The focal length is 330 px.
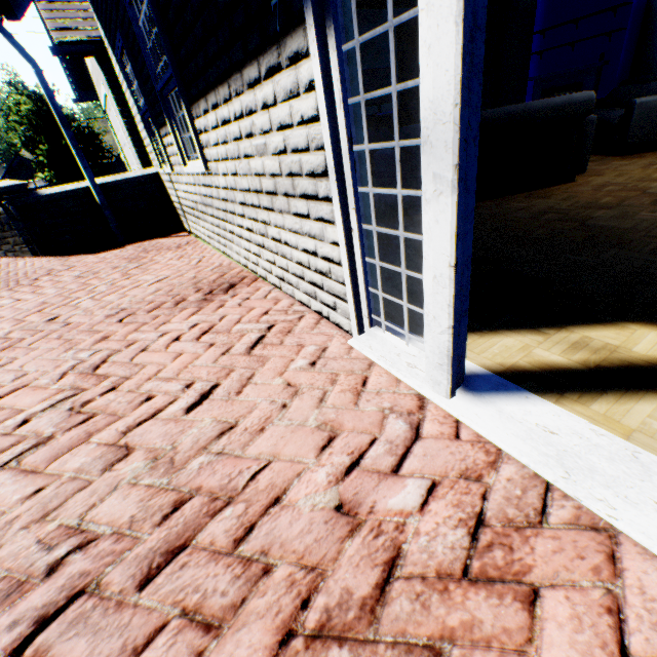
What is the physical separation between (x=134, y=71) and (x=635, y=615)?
6157mm

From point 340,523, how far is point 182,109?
14.7 feet

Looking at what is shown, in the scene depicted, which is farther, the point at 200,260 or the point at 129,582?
the point at 200,260

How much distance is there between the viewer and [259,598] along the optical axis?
103cm

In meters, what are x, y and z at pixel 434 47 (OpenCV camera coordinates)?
(0.29, -0.76, 0.89)

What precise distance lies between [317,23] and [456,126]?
2.55ft

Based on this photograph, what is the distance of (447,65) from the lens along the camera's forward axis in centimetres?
89

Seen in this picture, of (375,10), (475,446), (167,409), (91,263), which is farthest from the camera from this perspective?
(375,10)

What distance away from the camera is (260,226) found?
269cm

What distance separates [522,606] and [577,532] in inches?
12.6

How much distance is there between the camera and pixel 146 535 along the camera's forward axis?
4.13 ft

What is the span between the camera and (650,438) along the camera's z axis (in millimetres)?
1177

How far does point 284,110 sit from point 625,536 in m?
2.23

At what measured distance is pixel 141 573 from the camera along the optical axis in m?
1.15

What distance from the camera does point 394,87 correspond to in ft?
25.0

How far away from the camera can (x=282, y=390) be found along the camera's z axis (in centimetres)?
187

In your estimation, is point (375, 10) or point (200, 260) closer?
point (200, 260)

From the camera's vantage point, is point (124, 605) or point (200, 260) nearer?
point (124, 605)

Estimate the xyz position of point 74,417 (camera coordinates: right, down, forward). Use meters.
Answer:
(-1.48, 0.52, 1.92)

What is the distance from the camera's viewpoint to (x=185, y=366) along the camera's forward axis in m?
2.21

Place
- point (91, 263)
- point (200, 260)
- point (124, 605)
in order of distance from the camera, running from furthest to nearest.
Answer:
point (91, 263), point (200, 260), point (124, 605)

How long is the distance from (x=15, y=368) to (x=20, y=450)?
1.13m

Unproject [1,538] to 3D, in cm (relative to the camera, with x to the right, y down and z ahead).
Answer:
(-132, 85, 133)
